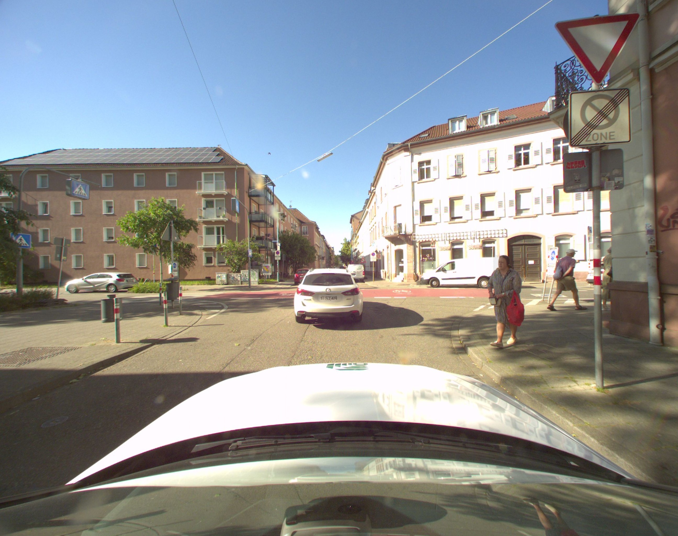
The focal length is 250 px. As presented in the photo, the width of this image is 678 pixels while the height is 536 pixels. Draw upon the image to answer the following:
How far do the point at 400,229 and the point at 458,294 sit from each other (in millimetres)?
15879

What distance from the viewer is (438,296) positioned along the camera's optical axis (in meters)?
11.8

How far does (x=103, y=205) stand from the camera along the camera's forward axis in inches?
1048

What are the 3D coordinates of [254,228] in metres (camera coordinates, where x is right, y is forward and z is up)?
(-10.41, 29.65, 4.38)

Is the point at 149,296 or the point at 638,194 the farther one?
the point at 149,296

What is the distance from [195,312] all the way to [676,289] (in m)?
10.8

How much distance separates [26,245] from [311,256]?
2790 centimetres

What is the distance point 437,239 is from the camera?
2181 centimetres

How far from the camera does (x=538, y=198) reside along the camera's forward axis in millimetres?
19054

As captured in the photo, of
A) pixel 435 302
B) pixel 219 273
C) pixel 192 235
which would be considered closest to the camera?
pixel 435 302

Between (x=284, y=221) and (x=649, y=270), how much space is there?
143 ft

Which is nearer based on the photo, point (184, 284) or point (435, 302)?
point (435, 302)

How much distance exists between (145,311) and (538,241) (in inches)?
957

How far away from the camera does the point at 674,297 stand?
369 centimetres

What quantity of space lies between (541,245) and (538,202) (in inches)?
127

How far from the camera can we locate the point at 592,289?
2827 millimetres

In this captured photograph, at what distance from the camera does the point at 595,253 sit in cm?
279

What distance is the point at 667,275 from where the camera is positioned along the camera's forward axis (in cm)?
379

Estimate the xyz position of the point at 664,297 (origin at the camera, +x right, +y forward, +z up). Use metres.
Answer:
(4.82, 3.82, -0.46)

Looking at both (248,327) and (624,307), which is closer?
(624,307)

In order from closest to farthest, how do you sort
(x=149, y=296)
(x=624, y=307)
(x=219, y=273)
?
(x=624, y=307)
(x=149, y=296)
(x=219, y=273)

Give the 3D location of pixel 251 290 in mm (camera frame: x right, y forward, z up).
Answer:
(-6709, 18388, -1702)

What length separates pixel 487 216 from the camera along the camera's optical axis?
20560 mm
